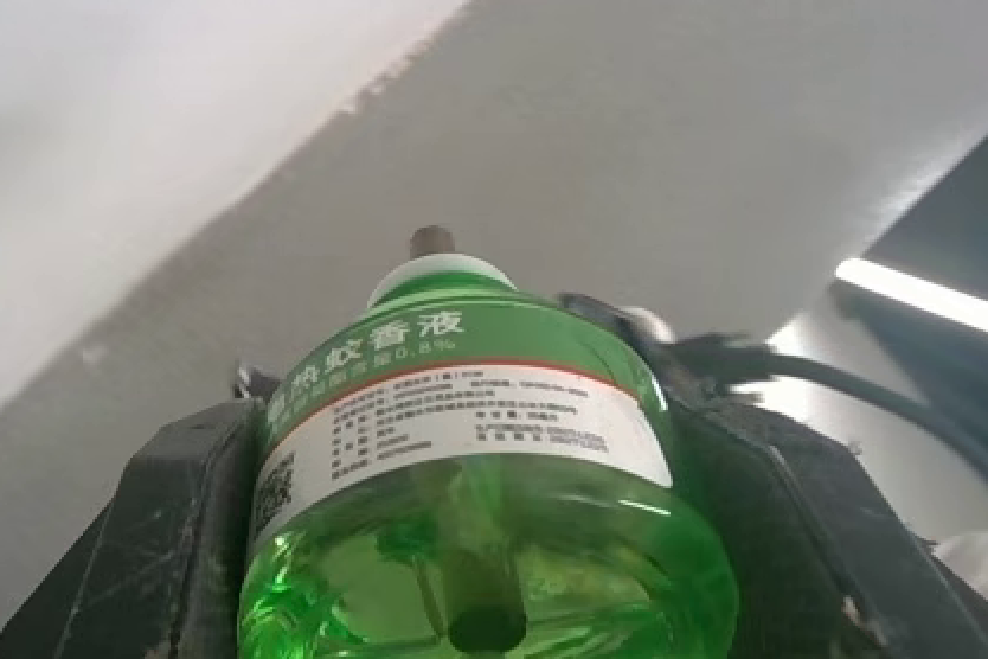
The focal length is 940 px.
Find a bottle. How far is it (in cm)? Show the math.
Location: (470, 536)
Endpoints: (253, 494), (726, 555)
Size in pixels = sqrt((726 - 253)**2 + (555 - 494)**2) = 477 px
True size ~ 3.9 cm
Distance from the camera = focal length * true size / size in pixels = 940 * 3.9 / 477 = 7.7 cm
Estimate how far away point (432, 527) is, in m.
0.072
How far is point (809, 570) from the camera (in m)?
0.065
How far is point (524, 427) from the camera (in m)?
0.071
